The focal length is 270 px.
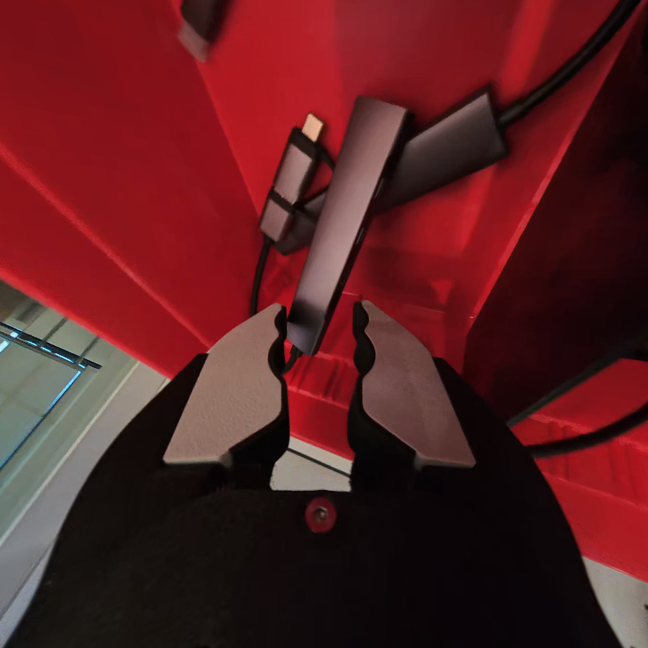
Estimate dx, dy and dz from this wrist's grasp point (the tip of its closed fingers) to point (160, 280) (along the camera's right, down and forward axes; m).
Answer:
(-0.070, -0.011, -0.024)

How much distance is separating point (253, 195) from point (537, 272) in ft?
0.445

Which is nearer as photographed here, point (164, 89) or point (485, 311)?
point (164, 89)

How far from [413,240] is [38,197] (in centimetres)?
14.1

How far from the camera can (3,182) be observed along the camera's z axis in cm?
7.3

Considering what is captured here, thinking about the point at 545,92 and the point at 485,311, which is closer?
the point at 545,92

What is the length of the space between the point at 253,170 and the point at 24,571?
3.674 metres

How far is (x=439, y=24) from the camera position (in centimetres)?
7.5

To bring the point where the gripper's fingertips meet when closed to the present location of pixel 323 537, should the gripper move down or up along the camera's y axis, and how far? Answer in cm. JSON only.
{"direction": "down", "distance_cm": 4.5}

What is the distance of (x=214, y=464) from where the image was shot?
2.41 inches

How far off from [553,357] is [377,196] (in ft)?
0.244

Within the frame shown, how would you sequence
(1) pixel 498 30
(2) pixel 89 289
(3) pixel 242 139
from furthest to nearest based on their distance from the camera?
1. (3) pixel 242 139
2. (2) pixel 89 289
3. (1) pixel 498 30

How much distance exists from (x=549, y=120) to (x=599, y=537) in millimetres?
160

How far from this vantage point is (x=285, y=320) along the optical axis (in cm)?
12.3

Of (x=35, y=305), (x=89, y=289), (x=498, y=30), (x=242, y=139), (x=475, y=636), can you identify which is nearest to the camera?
(x=475, y=636)

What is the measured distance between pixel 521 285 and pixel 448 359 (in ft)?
0.228

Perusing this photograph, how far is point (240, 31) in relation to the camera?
9.3 cm

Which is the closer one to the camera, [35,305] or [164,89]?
[164,89]

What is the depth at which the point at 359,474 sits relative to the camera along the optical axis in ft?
0.420

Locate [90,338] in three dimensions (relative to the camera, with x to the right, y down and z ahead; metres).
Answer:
(-2.923, 0.175, 3.400)

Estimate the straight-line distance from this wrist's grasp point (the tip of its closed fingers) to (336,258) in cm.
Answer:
3.7

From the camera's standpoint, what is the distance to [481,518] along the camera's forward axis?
0.172 ft

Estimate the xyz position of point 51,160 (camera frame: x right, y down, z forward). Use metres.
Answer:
(-0.080, -0.048, 0.079)

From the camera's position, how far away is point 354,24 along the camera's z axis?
0.265ft

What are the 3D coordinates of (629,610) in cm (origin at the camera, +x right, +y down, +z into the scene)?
(156.2, 146.5, 139.1)

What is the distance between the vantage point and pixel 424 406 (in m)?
0.075

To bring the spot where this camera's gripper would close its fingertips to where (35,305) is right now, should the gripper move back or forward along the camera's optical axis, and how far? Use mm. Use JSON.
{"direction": "forward", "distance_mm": 3700}
